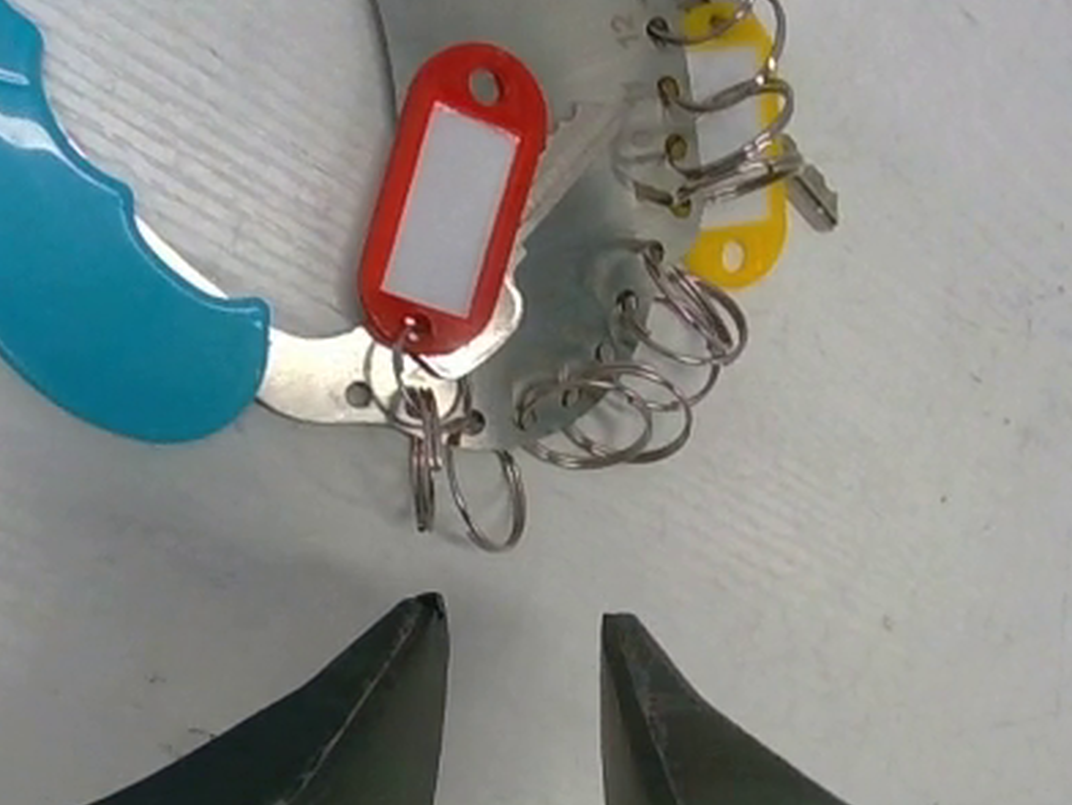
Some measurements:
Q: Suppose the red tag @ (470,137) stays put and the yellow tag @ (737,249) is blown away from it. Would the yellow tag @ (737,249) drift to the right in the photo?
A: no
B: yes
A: B
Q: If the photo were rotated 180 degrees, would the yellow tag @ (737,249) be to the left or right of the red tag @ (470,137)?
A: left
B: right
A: A
